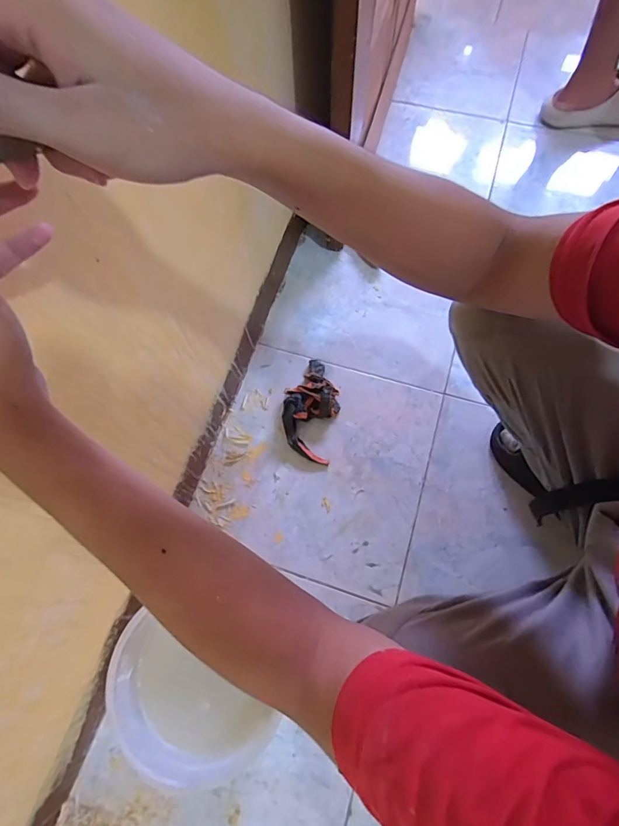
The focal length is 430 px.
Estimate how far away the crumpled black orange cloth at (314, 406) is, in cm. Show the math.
Endpoints: (320, 361), (301, 456)
Actual size ≈ 18.0 cm
Size in the image = sqrt((320 - 301)^2 + (456 - 361)^2) = 97 px
Distance = focal length * actual size / size in the image = 430 * 18.0 / 97 = 79.8 cm
